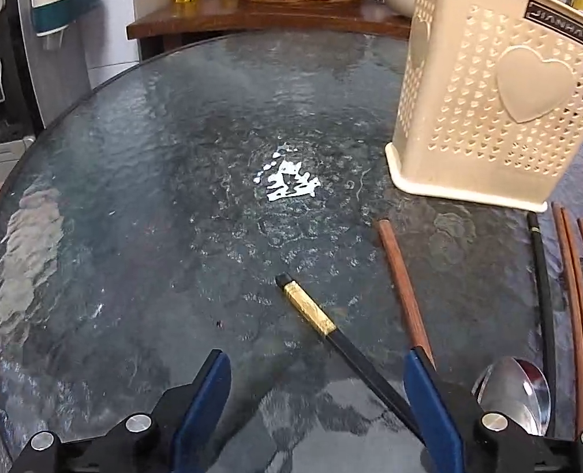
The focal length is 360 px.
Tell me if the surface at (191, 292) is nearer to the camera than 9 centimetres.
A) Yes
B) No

B

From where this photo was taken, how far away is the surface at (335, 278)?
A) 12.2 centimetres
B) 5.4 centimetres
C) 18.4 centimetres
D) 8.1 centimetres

C

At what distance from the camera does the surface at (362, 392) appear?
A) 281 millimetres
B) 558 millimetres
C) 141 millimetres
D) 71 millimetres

C

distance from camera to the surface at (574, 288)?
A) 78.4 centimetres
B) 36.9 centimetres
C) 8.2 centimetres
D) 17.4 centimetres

D

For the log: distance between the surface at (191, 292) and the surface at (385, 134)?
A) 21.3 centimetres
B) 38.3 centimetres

A

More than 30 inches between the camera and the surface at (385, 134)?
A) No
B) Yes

A

